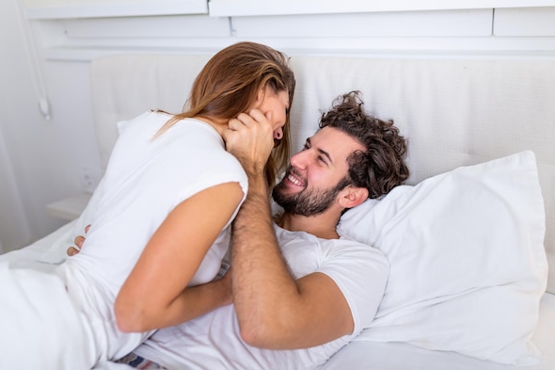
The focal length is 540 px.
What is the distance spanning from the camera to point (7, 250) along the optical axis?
8.62 feet

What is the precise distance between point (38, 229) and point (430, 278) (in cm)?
219

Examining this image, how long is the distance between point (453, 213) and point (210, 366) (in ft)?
2.19

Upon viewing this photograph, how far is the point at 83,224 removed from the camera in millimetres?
1696

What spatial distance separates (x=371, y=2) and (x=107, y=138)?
43.5 inches

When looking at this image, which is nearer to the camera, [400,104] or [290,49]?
[400,104]

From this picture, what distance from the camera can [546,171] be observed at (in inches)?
51.0

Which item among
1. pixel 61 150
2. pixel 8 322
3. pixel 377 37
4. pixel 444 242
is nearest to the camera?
pixel 8 322

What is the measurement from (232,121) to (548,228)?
2.65 ft

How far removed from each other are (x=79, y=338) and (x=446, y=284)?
82cm

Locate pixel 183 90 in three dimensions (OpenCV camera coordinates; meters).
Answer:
(-0.32, -0.32, 1.85)

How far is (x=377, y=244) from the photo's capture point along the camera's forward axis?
1.42 metres

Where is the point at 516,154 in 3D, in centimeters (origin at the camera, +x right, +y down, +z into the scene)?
(55, -7, 124)

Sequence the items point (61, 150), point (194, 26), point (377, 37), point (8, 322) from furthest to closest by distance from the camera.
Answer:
point (61, 150) > point (194, 26) > point (377, 37) > point (8, 322)

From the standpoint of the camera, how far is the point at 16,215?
2.68 metres

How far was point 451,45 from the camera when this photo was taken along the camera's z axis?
1.60 m

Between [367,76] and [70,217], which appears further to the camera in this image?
[70,217]

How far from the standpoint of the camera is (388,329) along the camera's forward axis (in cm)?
132

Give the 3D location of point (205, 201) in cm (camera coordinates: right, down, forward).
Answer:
(-13, 3, 99)

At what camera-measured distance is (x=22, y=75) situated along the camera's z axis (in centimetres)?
257

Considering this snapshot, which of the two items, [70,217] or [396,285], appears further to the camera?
[70,217]

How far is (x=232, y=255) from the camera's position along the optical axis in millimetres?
1147

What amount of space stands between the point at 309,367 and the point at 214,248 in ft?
1.22
